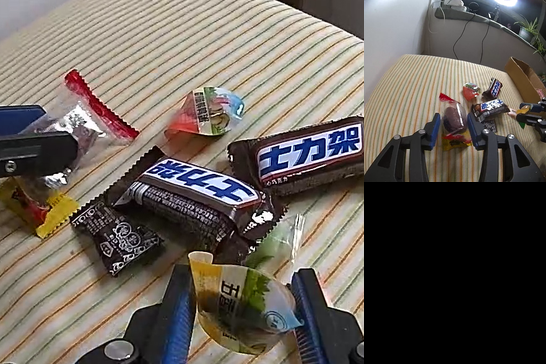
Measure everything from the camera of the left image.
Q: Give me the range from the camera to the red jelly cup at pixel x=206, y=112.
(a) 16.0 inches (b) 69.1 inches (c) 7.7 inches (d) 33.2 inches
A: (c)
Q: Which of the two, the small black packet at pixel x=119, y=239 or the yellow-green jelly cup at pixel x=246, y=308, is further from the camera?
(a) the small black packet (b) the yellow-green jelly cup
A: (a)
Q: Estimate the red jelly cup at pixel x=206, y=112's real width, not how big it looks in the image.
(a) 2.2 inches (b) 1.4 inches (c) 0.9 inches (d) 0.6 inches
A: (b)
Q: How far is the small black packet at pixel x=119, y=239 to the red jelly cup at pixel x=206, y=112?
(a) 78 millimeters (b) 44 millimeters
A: (a)
